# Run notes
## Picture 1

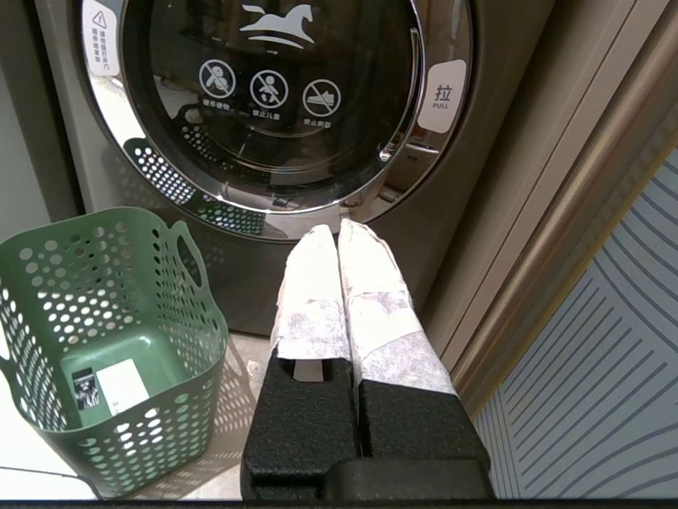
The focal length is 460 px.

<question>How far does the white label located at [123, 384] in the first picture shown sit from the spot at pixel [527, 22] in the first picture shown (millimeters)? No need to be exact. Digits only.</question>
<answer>888</answer>
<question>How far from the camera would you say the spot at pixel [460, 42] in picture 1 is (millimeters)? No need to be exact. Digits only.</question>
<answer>590</answer>
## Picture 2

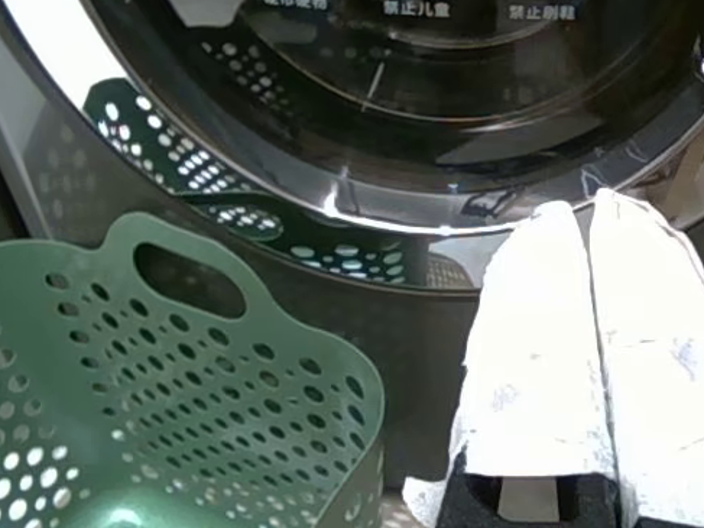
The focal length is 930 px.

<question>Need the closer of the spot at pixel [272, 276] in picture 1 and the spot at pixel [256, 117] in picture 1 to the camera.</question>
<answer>spot at pixel [256, 117] in picture 1</answer>
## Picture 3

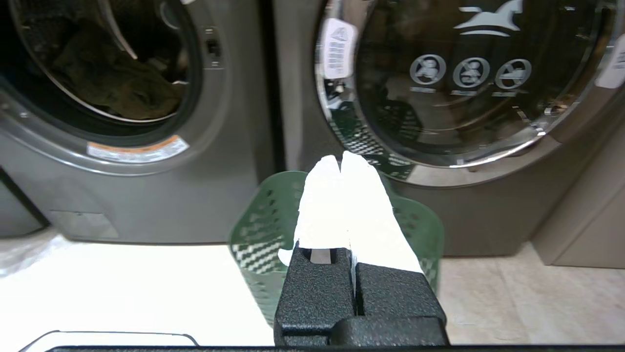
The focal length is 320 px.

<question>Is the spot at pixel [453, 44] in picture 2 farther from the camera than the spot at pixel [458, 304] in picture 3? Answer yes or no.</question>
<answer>no</answer>
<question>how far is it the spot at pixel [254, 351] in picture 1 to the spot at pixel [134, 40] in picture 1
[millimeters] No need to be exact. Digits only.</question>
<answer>635</answer>
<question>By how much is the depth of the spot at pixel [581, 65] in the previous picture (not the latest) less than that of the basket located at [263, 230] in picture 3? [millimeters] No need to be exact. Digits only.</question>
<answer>170</answer>
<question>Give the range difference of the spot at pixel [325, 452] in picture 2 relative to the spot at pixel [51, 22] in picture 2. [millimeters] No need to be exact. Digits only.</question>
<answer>137</answer>
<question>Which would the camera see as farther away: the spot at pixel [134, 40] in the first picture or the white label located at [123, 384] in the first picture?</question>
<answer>white label located at [123, 384] in the first picture</answer>
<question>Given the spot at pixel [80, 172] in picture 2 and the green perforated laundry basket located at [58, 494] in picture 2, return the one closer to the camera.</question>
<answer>spot at pixel [80, 172] in picture 2</answer>
